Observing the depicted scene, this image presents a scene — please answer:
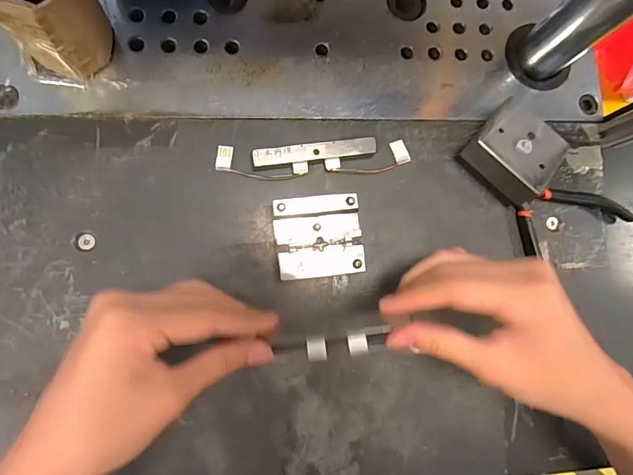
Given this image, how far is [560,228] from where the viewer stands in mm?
353

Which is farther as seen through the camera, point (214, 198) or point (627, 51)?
point (627, 51)

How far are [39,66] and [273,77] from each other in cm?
17.5

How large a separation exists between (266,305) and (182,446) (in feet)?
0.39

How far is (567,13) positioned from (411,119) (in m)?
0.14

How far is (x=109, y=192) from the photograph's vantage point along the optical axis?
30.9 cm

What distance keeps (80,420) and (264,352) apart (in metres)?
0.10

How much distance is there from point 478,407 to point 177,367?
245 mm

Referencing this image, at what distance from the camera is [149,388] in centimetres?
20.8

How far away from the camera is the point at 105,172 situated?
31.0 cm

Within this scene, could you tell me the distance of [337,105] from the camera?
338 mm

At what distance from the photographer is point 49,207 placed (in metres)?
0.30

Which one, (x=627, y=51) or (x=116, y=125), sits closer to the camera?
(x=116, y=125)

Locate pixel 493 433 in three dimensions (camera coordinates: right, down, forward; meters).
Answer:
(0.145, 0.161, 0.334)

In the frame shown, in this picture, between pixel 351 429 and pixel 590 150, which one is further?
pixel 590 150

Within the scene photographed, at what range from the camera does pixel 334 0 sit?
34.7cm

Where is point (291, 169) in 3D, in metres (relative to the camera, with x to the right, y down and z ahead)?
(-0.020, -0.054, 0.321)

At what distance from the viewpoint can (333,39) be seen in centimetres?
34.4

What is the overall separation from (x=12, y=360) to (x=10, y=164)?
0.14 metres

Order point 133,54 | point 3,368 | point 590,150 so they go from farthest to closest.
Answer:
point 590,150, point 133,54, point 3,368

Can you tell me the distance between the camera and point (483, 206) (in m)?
0.34

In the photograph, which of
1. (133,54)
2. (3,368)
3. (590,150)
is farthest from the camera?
(590,150)

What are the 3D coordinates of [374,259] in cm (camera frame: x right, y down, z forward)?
(4.7, 1.8, 33.0)
